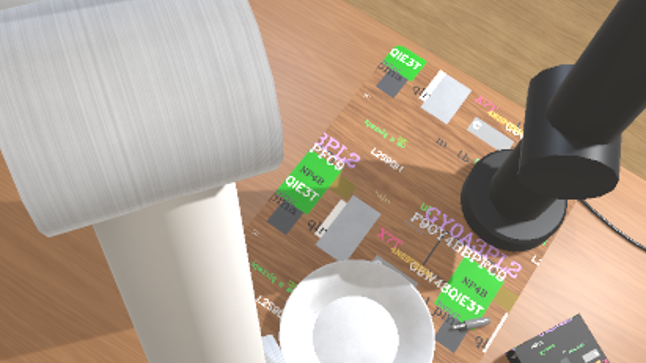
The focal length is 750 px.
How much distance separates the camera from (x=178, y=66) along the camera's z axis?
1.032 feet

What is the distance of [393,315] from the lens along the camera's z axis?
81.4 centimetres

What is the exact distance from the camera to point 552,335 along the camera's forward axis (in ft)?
2.627

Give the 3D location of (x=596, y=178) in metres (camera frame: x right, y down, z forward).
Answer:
(0.254, -0.003, 0.688)

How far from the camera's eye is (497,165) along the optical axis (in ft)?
2.851

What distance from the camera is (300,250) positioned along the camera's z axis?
840mm

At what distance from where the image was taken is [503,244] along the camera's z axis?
845 mm

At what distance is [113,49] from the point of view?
31.0cm

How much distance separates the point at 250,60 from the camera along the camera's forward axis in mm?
322

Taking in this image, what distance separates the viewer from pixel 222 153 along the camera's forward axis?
0.335 m
